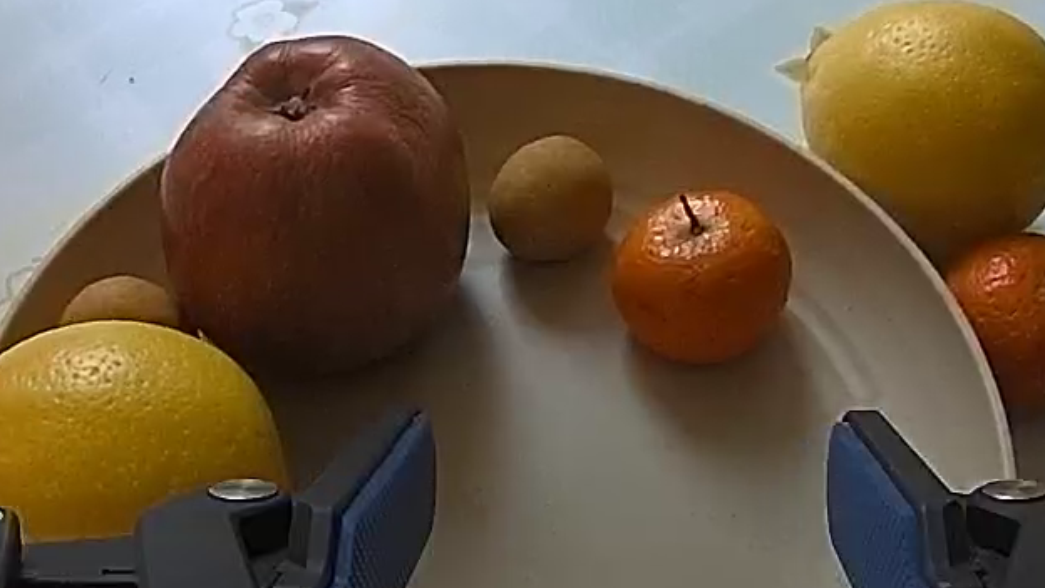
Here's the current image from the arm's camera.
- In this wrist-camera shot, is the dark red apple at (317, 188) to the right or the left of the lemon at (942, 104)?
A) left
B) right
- A
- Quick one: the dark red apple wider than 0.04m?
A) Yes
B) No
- A
